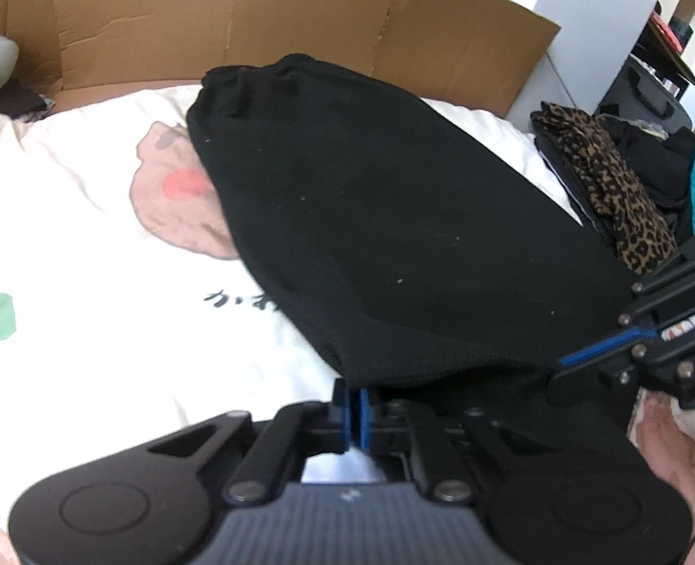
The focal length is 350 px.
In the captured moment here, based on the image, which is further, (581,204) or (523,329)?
(581,204)

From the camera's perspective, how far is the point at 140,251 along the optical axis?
0.197 metres

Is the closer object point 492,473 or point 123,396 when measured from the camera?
point 492,473

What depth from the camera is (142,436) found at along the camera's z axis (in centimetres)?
13.8

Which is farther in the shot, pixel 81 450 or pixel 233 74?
pixel 233 74

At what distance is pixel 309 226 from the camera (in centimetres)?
22.7

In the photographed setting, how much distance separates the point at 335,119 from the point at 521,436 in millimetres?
302

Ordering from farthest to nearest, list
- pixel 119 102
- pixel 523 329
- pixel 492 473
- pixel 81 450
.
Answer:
pixel 119 102 → pixel 523 329 → pixel 81 450 → pixel 492 473

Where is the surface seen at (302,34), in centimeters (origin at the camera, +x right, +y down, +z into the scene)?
(-5.7, -31.0, 35.9)

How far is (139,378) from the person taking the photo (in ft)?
0.507

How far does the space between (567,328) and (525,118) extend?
1.258ft

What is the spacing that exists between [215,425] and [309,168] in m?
0.220

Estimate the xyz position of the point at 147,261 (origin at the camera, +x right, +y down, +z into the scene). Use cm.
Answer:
(-12.4, -1.5, 19.5)

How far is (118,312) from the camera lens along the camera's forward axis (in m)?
0.172

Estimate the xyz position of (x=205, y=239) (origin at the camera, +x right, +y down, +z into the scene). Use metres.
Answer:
(-0.091, -0.028, 0.213)

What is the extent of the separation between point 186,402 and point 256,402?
0.118ft

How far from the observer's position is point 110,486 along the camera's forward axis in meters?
0.050

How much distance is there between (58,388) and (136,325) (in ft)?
0.202

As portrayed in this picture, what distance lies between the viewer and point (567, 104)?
1.402 ft

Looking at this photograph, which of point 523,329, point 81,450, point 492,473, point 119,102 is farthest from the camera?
point 119,102

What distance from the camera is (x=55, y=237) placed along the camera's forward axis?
186mm

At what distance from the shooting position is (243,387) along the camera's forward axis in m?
0.166

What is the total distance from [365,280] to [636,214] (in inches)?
13.02
